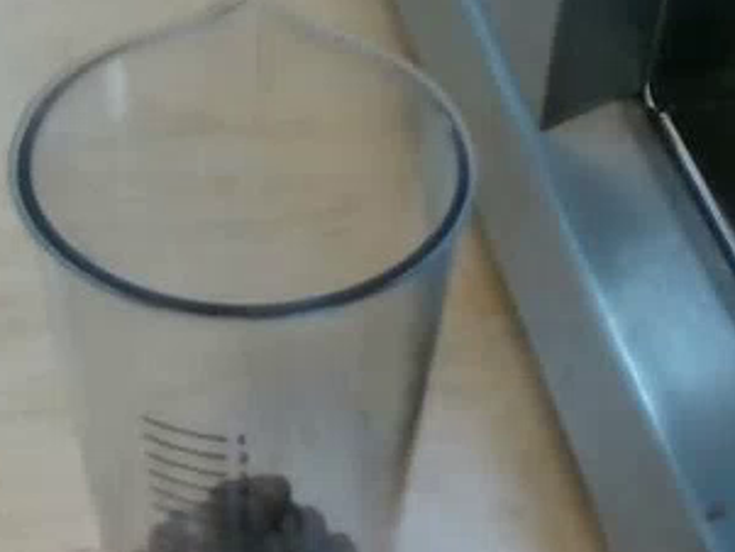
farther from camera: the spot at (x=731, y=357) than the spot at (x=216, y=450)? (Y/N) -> Y
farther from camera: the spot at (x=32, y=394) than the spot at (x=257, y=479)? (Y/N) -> Y
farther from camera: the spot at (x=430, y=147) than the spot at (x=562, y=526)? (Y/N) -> N
